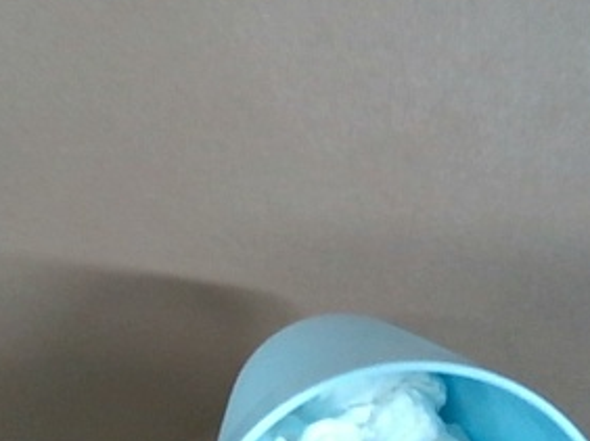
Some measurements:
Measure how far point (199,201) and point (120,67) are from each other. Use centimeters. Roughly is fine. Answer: 5 centimeters.
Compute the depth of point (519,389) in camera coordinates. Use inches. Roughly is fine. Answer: 6 inches.
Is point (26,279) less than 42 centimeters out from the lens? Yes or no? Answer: Yes.
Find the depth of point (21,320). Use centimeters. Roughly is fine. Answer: 24 centimeters.
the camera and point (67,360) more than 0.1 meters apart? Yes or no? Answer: Yes.
